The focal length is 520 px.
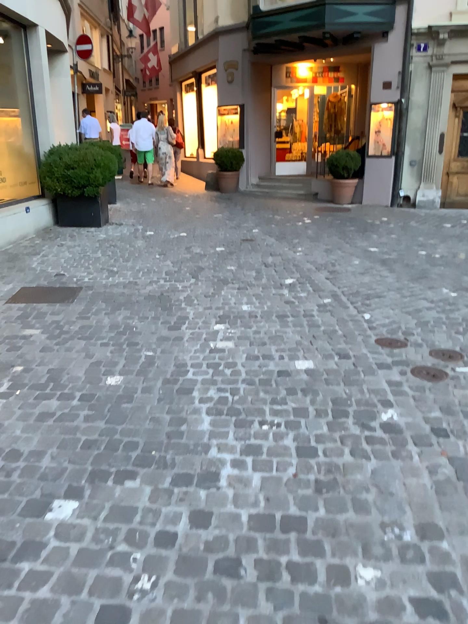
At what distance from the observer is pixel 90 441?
2.25 metres

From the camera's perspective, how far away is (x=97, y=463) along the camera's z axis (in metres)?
2.09

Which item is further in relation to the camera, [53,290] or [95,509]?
[53,290]

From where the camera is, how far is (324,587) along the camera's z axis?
151 centimetres

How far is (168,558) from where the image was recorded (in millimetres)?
1620

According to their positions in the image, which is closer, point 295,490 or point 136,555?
point 136,555

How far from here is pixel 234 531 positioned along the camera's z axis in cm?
174

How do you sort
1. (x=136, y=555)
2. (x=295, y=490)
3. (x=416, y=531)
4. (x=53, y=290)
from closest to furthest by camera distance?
(x=136, y=555) < (x=416, y=531) < (x=295, y=490) < (x=53, y=290)

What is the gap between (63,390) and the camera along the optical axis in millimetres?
2703

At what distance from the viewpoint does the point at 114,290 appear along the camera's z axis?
447cm

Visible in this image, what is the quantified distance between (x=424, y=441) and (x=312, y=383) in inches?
27.7

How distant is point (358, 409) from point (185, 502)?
1.04m

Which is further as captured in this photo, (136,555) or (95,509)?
(95,509)

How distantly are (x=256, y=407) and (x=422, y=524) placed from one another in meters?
0.99

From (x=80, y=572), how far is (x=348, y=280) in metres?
3.76

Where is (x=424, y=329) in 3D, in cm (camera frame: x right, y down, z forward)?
(133, 17, 361)

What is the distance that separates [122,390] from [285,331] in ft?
4.21

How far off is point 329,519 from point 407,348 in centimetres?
173

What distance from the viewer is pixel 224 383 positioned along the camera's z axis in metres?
2.83

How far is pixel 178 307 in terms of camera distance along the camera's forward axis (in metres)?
4.04

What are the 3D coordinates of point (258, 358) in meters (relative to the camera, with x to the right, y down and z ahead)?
(0.15, 0.32, 3.13)

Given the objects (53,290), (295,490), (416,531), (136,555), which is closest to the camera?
(136,555)

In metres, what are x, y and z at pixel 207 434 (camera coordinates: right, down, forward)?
(-0.12, 0.58, 2.33)
